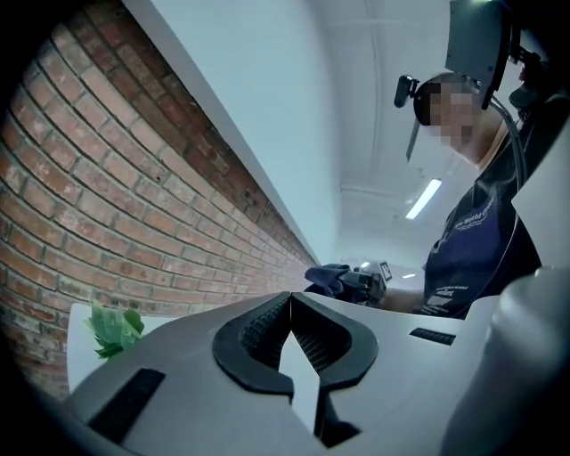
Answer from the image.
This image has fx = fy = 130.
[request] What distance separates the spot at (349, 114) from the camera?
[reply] around 142.5 cm
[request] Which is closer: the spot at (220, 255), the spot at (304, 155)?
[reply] the spot at (220, 255)
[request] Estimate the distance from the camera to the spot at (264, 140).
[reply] around 47.8 cm
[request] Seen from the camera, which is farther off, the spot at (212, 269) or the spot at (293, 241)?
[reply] the spot at (293, 241)
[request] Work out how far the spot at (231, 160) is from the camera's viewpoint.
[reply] around 52.8 cm
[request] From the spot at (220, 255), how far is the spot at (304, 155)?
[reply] around 77.5 cm
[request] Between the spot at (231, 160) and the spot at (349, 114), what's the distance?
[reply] around 186.4 cm
